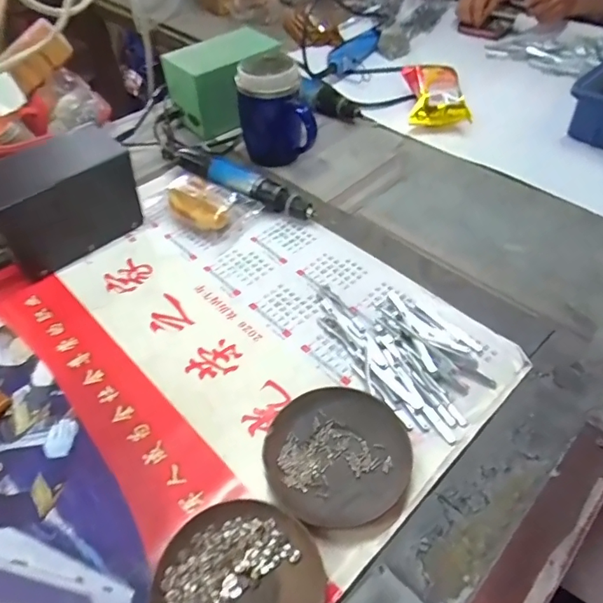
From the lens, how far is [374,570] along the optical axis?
0.330 meters

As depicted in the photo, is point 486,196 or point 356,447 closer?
point 356,447

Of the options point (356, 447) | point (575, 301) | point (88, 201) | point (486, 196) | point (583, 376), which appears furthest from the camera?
point (486, 196)

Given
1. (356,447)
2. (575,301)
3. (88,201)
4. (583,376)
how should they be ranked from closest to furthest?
(356,447) → (583,376) → (575,301) → (88,201)

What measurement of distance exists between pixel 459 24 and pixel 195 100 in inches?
28.43

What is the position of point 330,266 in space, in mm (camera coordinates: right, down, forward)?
(34, -40, 550)

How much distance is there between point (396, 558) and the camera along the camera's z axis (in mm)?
339

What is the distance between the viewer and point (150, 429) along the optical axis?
0.420 metres

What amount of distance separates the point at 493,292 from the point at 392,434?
0.216 m

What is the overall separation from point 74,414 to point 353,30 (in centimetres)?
104.2

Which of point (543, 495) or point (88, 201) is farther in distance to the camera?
point (88, 201)

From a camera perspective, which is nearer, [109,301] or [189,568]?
[189,568]

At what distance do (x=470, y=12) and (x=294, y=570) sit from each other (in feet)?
3.824

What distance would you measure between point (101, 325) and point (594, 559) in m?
0.861

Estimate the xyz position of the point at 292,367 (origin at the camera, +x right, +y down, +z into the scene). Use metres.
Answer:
(-0.009, 0.064, 0.458)

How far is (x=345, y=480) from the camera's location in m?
0.373

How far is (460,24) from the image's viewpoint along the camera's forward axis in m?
1.079

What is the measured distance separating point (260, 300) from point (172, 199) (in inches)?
7.51

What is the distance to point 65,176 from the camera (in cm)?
52.7

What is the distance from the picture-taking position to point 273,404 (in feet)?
1.408

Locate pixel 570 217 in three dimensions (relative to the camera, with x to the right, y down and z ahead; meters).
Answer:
(0.337, -0.105, 0.591)

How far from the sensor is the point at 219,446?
40.5 cm

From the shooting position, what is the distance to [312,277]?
0.539 m
